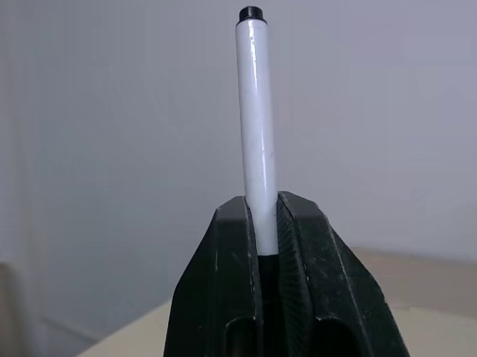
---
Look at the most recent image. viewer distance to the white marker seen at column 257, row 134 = 3.7 in
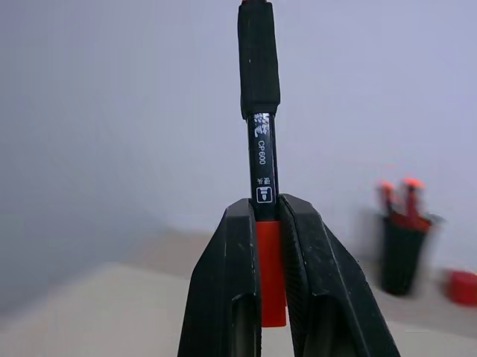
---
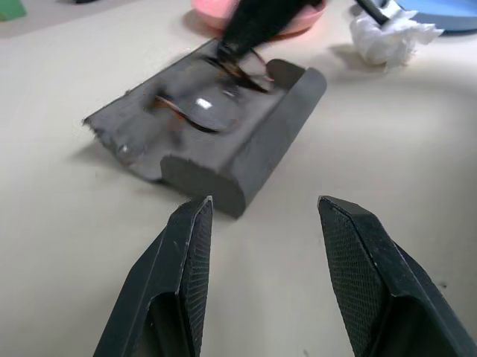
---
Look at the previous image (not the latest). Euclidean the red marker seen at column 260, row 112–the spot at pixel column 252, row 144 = 0.5 in
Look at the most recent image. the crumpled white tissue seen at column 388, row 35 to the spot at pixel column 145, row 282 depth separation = 8.8 in
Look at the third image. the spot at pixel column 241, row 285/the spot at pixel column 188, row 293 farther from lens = the spot at pixel column 241, row 285
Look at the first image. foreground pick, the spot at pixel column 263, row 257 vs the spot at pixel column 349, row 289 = the spot at pixel column 349, row 289
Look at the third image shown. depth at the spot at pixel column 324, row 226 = 4.1 in
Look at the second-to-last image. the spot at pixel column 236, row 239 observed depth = 2.8 in
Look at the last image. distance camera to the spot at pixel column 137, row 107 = 8.2 in
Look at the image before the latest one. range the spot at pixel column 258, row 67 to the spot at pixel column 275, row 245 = 2.4 in
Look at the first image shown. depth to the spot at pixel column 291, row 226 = 3.0 in
